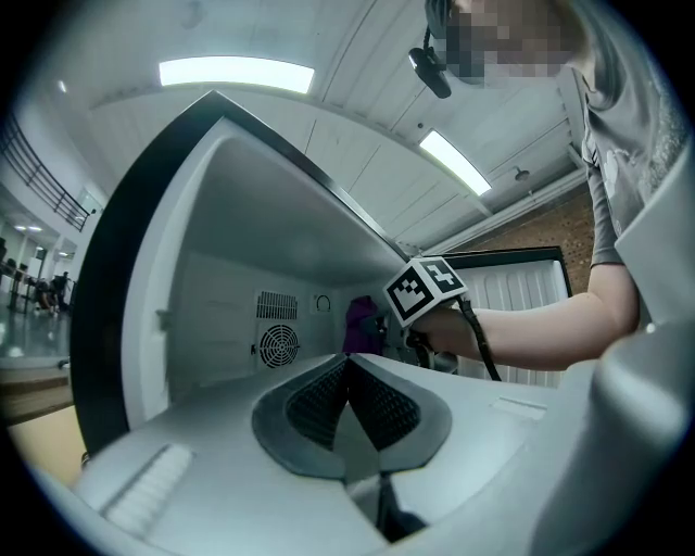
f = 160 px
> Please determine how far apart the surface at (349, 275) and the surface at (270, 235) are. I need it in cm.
around 19.4 cm
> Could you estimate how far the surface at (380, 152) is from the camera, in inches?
around 59.9 in
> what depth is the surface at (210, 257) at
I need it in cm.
around 21.1 cm
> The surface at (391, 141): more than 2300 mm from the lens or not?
nope
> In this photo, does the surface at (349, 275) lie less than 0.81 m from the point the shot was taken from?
yep
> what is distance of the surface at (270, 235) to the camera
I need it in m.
around 0.182 m
